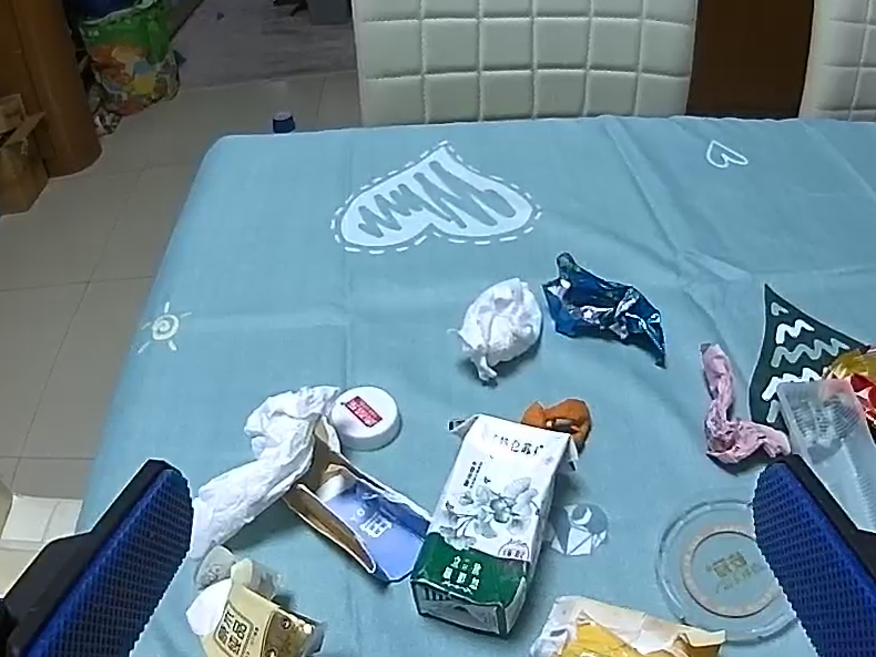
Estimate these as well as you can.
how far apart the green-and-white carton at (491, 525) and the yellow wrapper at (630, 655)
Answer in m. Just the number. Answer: 0.089
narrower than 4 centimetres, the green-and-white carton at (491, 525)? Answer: no
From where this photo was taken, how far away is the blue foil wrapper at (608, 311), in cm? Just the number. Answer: 43.4
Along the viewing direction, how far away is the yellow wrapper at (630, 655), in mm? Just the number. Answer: 265
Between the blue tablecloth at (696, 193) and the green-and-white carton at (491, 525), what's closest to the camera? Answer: green-and-white carton
